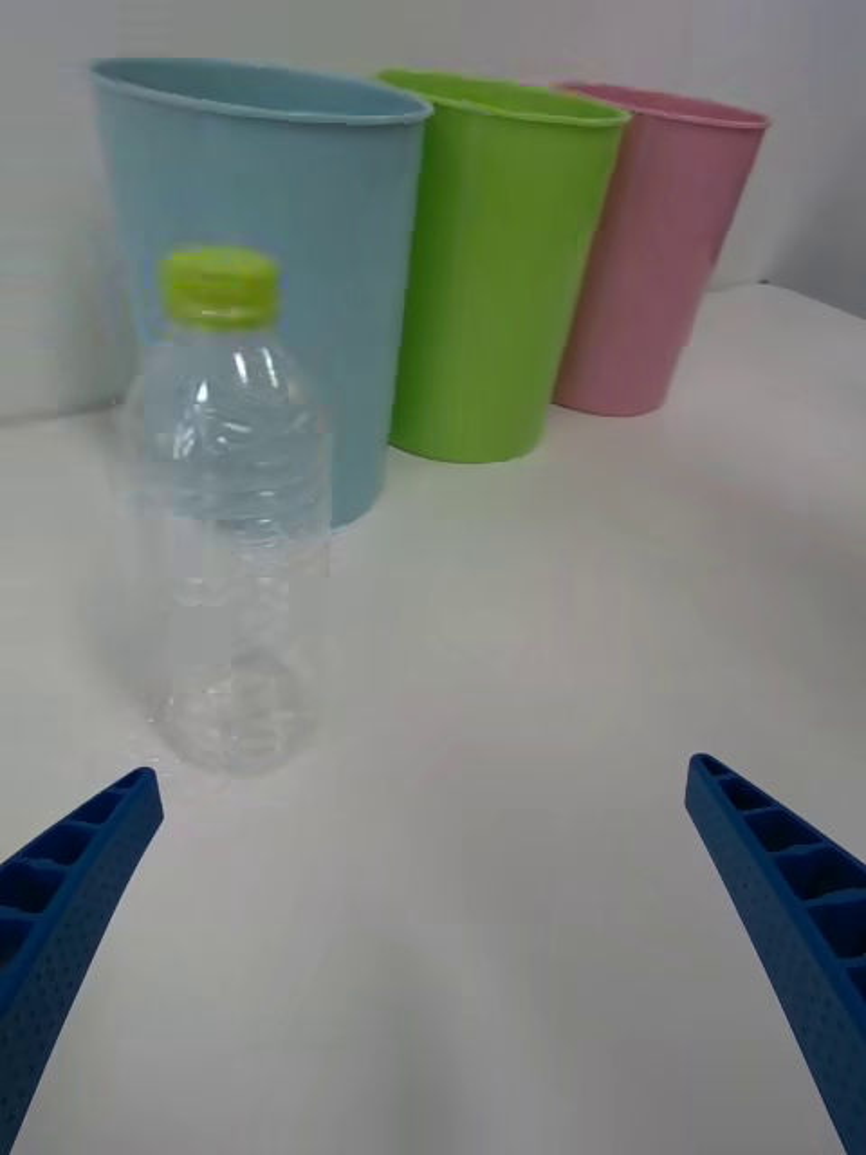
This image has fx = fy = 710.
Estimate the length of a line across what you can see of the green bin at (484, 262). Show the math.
Physical size: about 26.7 cm
Opposite edges: (456, 463), (505, 82)
Apparent size = sqrt((505 - 456)^2 + (463 - 82)^2) = 384 px
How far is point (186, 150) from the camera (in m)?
0.291
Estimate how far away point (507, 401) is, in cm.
49.1
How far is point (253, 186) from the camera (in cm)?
30.0
